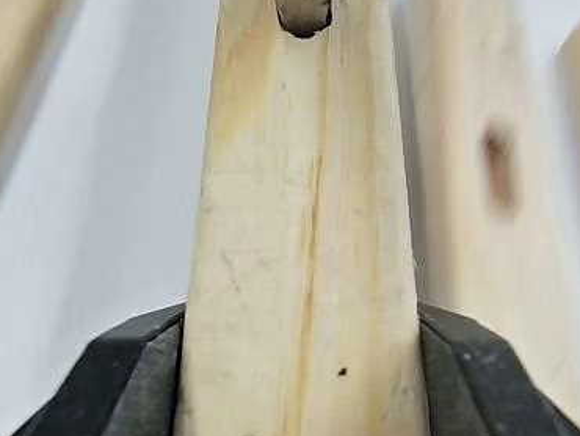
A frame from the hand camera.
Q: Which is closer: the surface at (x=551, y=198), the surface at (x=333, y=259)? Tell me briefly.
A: I'd say the surface at (x=333, y=259).
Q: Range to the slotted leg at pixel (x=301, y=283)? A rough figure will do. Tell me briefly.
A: 86 mm, roughly.
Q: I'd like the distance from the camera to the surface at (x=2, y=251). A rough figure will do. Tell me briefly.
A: 125 mm, roughly.
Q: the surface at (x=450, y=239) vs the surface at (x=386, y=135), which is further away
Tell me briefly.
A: The surface at (x=450, y=239), it's more distant.
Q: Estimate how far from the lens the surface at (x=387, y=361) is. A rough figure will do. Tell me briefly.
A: It's about 78 mm away.
